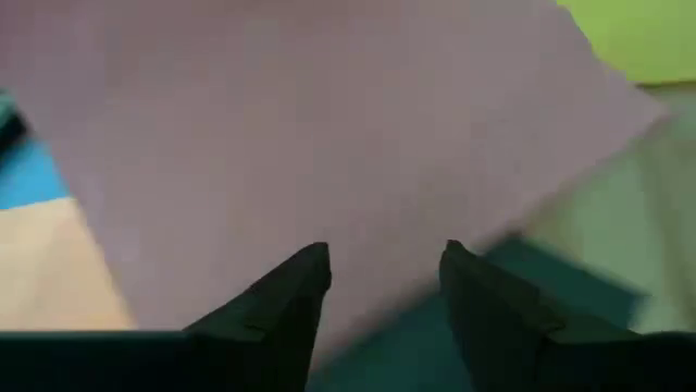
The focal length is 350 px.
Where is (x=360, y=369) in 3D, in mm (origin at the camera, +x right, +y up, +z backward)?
(5, -79, -164)

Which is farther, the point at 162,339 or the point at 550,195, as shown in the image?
the point at 550,195

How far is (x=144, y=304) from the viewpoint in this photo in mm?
172

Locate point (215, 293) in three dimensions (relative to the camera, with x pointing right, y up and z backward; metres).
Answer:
(-0.067, -0.047, -0.174)

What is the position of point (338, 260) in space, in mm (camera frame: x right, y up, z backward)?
(-6, -31, -180)

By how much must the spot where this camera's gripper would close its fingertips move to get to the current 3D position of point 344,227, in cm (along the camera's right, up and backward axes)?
(-1.4, 0.5, -7.4)

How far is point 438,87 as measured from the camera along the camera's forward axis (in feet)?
0.629

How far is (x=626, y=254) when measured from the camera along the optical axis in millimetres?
168

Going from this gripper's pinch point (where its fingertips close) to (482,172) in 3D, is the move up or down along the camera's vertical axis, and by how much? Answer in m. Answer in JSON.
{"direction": "up", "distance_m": 0.033}

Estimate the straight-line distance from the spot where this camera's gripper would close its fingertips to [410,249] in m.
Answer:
0.075

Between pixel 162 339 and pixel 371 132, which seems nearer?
pixel 162 339

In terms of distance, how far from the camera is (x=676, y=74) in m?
0.220

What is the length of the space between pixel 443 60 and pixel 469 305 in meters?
0.149

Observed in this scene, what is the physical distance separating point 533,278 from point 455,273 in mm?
98

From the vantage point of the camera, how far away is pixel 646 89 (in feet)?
0.718

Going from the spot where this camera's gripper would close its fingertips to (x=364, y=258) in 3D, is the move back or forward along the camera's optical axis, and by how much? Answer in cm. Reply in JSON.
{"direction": "forward", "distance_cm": 7.1}

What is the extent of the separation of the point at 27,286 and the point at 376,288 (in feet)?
0.773

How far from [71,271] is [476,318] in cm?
26.3

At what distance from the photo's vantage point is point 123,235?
17.8 cm

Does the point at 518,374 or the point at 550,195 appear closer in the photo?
the point at 518,374

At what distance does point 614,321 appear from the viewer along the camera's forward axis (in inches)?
6.07

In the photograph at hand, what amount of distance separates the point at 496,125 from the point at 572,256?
0.077 metres

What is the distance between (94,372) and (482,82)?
0.666ft

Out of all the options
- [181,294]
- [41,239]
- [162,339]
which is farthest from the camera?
[41,239]

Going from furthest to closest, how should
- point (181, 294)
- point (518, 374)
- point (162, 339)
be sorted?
point (181, 294) > point (518, 374) > point (162, 339)

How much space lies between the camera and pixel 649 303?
15.5 centimetres

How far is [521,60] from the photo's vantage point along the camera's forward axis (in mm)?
195
